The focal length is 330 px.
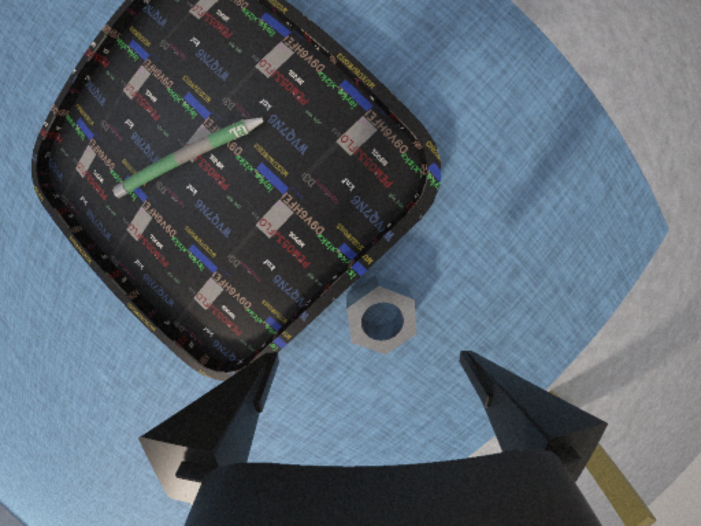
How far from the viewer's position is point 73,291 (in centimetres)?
16.5

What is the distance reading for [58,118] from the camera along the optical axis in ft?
0.411

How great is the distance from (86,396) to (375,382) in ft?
0.759

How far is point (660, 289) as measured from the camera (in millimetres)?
1009

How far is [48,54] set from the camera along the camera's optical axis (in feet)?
0.391

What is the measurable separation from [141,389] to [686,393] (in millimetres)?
2758

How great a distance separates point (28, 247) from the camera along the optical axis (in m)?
0.155

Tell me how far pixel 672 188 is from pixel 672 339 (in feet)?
2.673

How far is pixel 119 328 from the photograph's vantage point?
17.2cm

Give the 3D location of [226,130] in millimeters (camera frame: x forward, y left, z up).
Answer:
(134, 57, 60)

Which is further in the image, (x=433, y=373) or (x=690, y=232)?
(x=690, y=232)

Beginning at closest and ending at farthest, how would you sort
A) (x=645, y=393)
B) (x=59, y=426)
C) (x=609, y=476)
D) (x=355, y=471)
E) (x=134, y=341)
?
(x=355, y=471) < (x=134, y=341) < (x=59, y=426) < (x=609, y=476) < (x=645, y=393)

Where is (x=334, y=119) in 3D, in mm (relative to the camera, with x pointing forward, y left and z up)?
(141, 7, 66)

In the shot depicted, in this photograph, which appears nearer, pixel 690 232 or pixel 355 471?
pixel 355 471

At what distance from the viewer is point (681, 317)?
41.76 inches

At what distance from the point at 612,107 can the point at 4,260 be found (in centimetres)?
147.6

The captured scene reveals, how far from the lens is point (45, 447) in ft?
0.711

